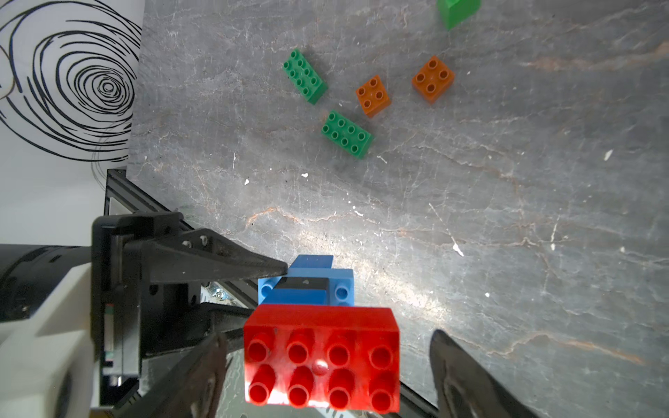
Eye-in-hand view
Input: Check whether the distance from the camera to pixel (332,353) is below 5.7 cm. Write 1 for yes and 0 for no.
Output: 0
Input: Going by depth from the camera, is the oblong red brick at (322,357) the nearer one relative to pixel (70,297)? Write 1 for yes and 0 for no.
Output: 1
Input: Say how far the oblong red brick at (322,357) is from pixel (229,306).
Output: ~0.119 m
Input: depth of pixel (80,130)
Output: Its depth is about 0.523 m.
